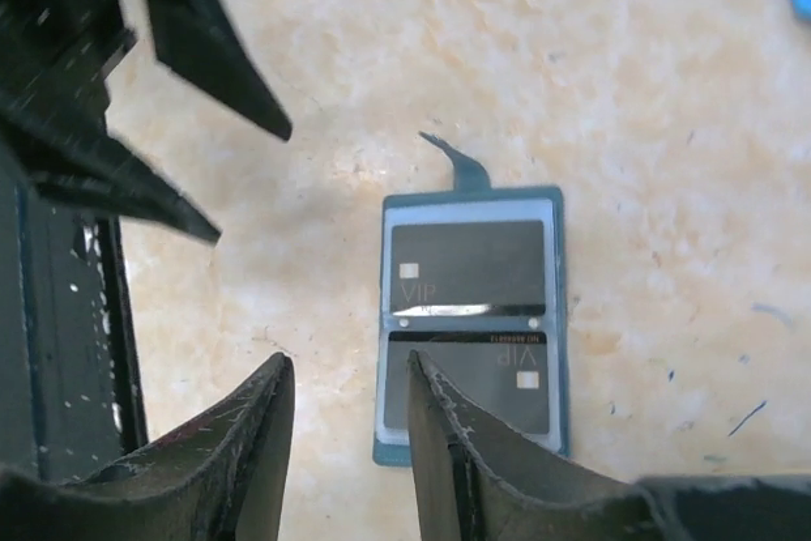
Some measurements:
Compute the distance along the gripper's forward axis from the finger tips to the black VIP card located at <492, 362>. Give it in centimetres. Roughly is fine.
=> 8
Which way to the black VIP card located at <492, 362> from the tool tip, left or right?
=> right
